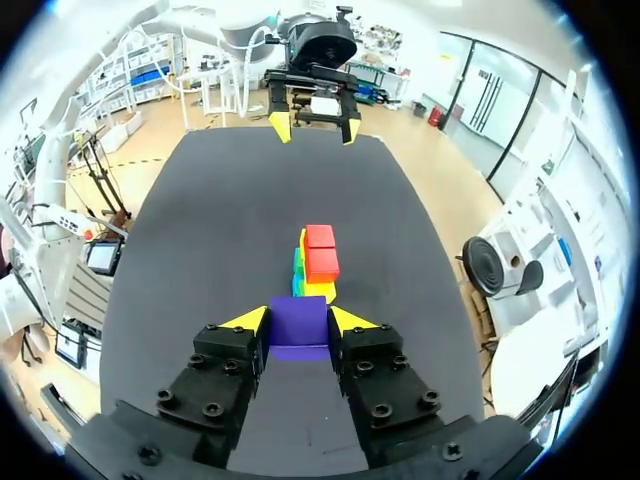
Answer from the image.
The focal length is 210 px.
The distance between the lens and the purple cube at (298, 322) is 9 cm.
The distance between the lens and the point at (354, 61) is 293 cm.
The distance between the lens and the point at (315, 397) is 22 cm.
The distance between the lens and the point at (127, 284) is 26 cm.
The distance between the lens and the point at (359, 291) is 33 cm.
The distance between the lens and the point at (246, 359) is 6 cm.
